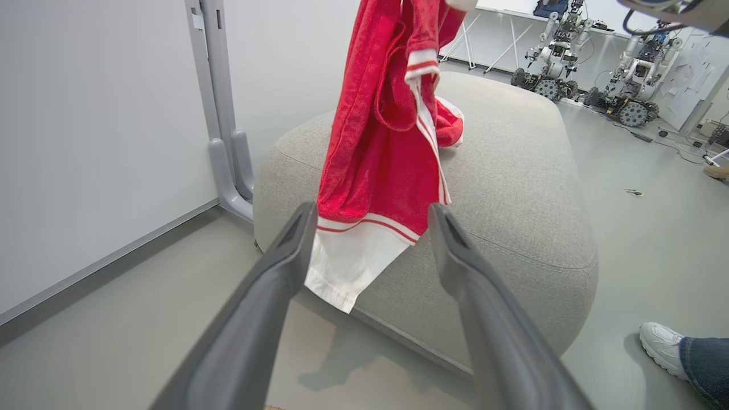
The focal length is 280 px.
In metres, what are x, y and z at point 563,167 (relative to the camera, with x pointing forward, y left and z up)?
(0.522, -0.376, 0.054)

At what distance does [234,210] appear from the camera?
71.0 cm

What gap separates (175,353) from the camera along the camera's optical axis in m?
0.476

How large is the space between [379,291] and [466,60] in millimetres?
4266

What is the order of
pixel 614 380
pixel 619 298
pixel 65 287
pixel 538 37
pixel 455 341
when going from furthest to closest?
pixel 538 37
pixel 619 298
pixel 614 380
pixel 65 287
pixel 455 341

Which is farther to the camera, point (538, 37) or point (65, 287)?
point (538, 37)

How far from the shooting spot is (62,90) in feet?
1.266

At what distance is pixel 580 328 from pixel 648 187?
5.169 feet

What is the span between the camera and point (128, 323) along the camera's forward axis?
0.500 meters

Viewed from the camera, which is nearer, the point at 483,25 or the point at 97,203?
the point at 97,203

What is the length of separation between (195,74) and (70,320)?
52.9cm

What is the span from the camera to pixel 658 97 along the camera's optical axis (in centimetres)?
244.9

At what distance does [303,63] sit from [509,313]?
893mm

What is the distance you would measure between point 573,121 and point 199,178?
2.694 m

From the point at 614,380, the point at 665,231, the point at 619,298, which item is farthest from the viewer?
the point at 665,231

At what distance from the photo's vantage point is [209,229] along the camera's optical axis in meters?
0.725

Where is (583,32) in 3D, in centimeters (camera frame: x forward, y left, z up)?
(279.0, -227.0, 170.2)

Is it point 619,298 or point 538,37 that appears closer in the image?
point 619,298

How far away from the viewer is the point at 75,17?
36.8 centimetres

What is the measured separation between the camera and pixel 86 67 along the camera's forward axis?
0.403m

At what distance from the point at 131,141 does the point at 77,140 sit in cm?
8.0

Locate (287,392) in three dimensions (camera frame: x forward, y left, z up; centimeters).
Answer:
(45.7, 13.1, -33.1)

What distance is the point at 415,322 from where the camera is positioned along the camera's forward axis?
0.419 metres
